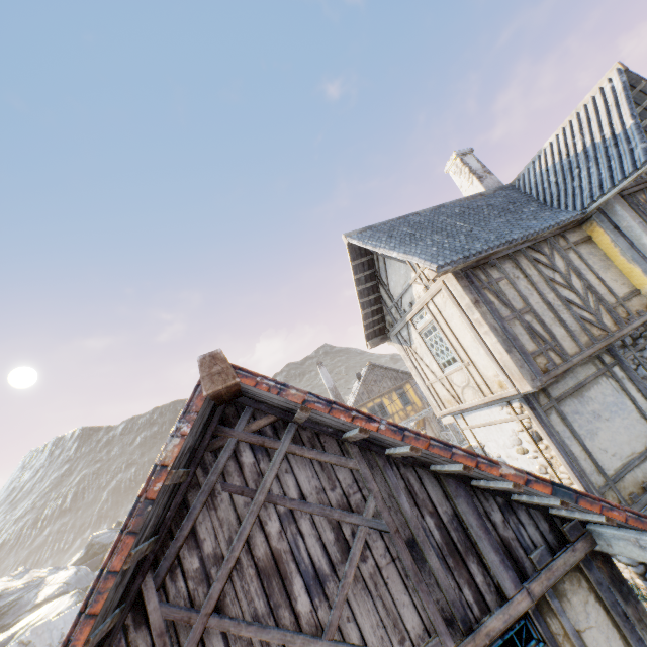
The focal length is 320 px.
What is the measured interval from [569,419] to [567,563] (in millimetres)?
5112

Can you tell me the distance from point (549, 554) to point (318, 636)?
224cm

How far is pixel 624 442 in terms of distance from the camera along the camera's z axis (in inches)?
280

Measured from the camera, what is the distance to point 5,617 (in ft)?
85.3

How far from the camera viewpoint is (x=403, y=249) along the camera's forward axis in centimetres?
829

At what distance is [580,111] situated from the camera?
957cm

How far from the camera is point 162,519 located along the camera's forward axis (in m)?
2.60

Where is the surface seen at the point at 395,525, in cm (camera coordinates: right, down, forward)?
(66, 184, 295)

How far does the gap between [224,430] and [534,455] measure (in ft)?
24.8

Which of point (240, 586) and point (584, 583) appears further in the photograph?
point (584, 583)

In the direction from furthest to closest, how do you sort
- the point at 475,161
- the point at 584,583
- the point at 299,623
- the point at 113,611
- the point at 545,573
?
the point at 475,161
the point at 584,583
the point at 545,573
the point at 299,623
the point at 113,611

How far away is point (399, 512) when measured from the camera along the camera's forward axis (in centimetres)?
303

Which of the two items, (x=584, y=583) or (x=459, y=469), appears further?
(x=584, y=583)

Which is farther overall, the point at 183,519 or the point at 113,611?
the point at 183,519

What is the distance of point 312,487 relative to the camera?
2.99 meters

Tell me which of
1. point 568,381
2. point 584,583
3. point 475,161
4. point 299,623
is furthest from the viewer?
point 475,161

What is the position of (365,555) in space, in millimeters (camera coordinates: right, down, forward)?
(369, 2042, 2848)

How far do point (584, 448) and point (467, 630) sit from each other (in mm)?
5980

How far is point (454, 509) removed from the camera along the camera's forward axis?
3.12m

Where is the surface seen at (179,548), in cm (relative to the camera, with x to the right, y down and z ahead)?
(-117, 182, 262)

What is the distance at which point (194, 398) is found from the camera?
2494 mm

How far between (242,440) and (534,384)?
20.6 feet

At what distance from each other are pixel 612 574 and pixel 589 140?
10.3m
